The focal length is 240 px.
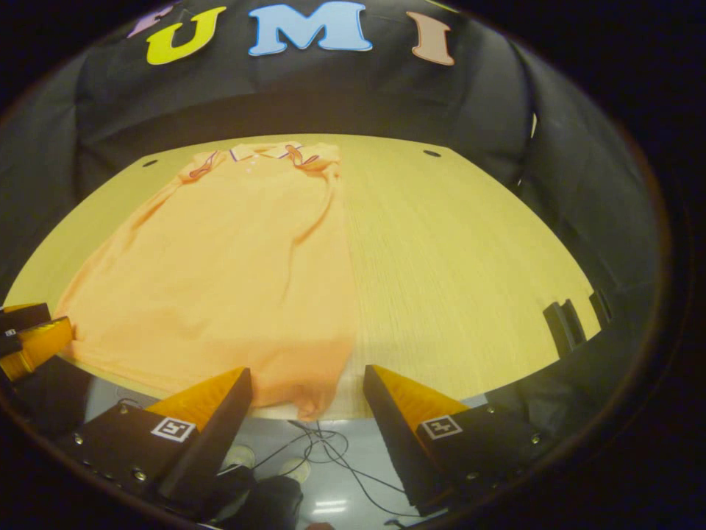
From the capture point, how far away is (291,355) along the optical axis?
5.79 inches

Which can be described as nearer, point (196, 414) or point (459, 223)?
point (196, 414)

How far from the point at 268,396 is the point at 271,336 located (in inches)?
1.96

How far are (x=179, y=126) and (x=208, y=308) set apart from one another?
0.77 m

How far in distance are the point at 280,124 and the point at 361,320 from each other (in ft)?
2.31

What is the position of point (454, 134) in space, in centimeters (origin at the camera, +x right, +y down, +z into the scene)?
(38.2, -50.9, 64.8)

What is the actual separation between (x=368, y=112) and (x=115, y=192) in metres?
0.74

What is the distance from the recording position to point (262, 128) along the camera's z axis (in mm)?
574

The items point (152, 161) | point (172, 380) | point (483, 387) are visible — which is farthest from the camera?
point (152, 161)

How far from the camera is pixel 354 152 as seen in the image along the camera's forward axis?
48.7cm

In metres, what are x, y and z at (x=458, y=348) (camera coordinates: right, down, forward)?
(0.091, 0.076, 0.171)

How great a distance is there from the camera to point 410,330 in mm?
179

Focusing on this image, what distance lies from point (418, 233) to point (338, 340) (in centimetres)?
17.7

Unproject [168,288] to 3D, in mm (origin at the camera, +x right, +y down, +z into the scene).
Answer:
(-166, 24, 164)

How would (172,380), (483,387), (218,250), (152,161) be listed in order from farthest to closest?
(152,161) → (218,250) → (483,387) → (172,380)

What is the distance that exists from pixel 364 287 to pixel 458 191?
0.33 m

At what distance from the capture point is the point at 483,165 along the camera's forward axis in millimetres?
661

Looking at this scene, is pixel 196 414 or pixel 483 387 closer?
pixel 196 414

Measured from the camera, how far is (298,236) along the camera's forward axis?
0.776 ft

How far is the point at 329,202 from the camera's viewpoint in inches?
11.63

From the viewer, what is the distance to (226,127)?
539mm

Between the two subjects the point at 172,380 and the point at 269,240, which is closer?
the point at 172,380

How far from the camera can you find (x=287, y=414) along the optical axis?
0.393 feet
